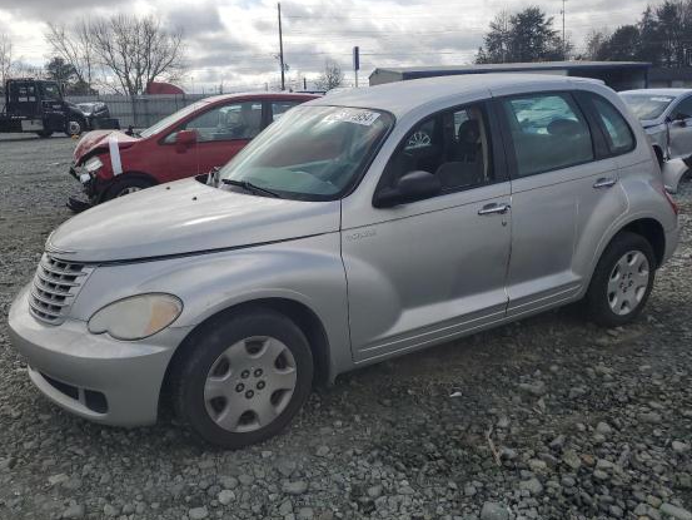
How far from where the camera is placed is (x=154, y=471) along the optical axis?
119 inches

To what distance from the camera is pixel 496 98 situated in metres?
3.92

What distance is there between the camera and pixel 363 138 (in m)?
3.61

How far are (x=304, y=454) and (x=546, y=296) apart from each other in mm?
1865

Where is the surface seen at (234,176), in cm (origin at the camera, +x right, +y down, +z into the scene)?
(-68, -52, 396)

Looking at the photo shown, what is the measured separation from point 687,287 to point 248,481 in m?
4.15

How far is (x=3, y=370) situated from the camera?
406 centimetres

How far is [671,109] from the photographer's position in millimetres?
10434

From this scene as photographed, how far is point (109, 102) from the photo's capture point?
39971 millimetres

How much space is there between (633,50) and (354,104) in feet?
230

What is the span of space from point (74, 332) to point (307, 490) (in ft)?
4.17

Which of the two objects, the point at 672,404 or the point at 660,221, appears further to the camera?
the point at 660,221

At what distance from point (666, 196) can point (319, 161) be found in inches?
101

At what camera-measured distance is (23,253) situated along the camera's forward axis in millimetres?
7055

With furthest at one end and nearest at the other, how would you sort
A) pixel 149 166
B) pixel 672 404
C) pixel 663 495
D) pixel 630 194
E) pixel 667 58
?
pixel 667 58 → pixel 149 166 → pixel 630 194 → pixel 672 404 → pixel 663 495

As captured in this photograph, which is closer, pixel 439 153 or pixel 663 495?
pixel 663 495

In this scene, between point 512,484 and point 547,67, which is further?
point 547,67

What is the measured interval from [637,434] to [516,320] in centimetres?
98

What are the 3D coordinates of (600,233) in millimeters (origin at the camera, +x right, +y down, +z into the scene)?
(1635, -170, 4212)

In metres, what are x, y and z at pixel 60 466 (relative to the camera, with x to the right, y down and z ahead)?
(-1.36, 0.98, 3.06)

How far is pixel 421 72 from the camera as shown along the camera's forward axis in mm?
32105

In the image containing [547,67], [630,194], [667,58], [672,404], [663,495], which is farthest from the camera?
[667,58]

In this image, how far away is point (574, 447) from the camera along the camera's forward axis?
3.19 meters
